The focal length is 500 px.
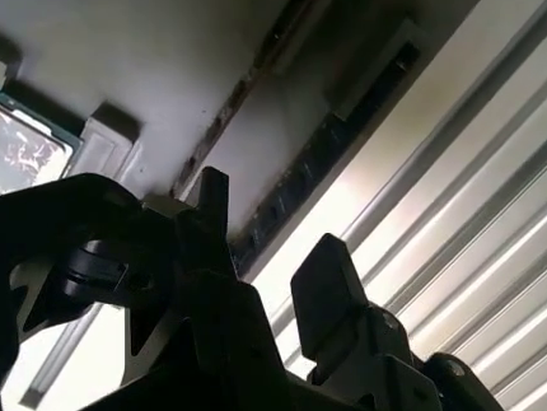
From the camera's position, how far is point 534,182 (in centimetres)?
21.0

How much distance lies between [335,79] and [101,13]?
0.082 meters

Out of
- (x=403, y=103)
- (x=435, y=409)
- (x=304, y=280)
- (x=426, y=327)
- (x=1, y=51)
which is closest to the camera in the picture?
(x=435, y=409)

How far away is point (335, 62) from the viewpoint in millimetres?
178

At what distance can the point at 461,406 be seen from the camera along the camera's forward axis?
0.331 ft

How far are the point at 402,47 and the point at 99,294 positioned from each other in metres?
0.115

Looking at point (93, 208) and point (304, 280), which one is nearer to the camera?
point (93, 208)

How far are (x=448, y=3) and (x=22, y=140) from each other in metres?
0.152

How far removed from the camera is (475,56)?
187mm

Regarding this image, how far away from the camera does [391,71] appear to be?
16.0 centimetres

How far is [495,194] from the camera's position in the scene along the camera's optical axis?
0.212 meters

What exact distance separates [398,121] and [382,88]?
0.119 ft

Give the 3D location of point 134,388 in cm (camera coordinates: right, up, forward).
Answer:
(-2.1, -2.7, 7.2)

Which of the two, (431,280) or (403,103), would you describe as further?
(431,280)

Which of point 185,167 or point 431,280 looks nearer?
point 185,167

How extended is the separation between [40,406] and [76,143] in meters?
0.160

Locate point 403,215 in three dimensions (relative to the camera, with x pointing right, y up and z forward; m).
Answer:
(0.054, -0.005, 0.214)

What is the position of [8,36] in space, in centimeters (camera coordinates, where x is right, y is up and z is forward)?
(-9.0, 5.7, 16.9)

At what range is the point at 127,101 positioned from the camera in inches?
7.08

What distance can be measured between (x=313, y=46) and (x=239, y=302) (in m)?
0.112

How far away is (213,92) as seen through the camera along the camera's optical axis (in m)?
0.180

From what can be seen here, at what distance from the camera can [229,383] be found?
0.071m

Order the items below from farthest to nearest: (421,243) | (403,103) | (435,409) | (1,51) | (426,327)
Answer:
(426,327) → (421,243) → (403,103) → (1,51) → (435,409)
